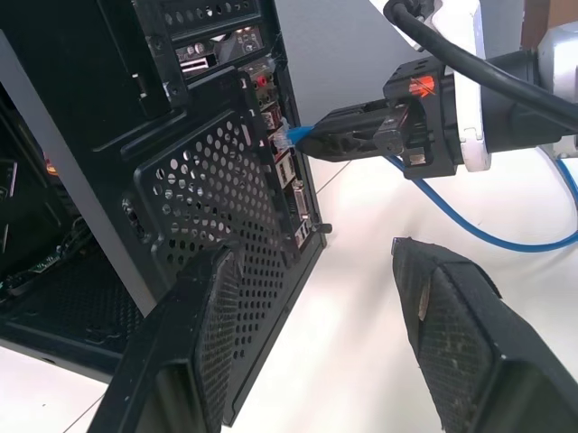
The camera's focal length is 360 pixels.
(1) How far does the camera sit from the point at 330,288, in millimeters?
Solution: 299mm from the camera.
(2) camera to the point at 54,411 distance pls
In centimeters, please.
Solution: Roughly 25.6cm from the viewpoint.
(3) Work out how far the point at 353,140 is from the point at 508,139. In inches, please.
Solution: roughly 3.2in
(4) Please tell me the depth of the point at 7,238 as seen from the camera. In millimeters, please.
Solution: About 412mm from the camera.
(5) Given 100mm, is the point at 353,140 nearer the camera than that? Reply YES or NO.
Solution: NO
